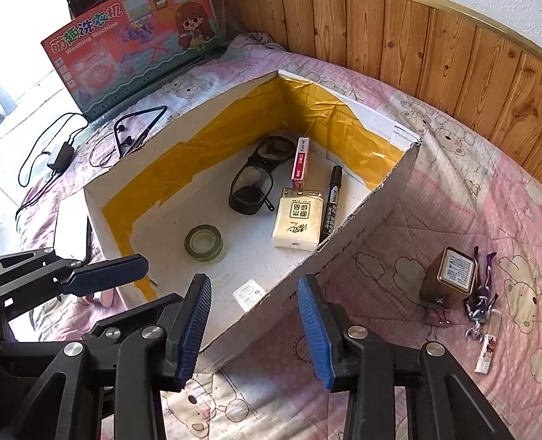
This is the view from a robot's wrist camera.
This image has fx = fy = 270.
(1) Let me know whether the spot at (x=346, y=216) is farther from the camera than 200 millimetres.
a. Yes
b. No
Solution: a
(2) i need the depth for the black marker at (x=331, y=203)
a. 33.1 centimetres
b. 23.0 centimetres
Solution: a
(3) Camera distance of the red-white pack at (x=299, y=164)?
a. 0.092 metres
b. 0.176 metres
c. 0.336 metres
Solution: c
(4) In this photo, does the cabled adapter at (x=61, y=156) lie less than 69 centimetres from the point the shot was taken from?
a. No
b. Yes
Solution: b
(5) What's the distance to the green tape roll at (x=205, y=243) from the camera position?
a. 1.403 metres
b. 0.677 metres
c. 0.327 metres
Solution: c
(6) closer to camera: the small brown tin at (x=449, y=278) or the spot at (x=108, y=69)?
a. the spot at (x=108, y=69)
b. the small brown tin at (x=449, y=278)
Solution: b
